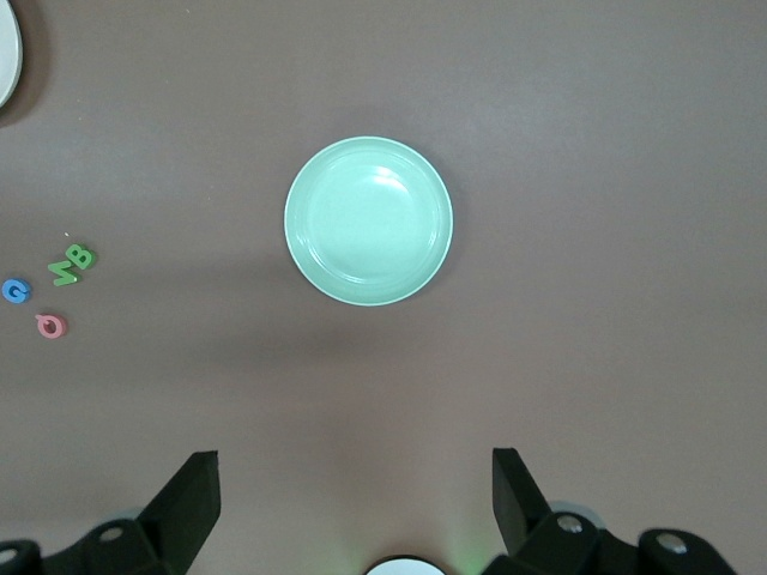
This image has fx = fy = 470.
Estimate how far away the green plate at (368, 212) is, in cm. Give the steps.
Actual span ~ 19.6 cm
Edge pixels: (369, 137), (369, 304)
Span in pixels = 304 - 137 = 167 px
Distance = focal length * actual span / span in pixels = 470 * 19.6 / 167 = 55.2 cm
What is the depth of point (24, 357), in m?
0.63
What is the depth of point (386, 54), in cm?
52.4
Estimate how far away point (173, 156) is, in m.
0.56
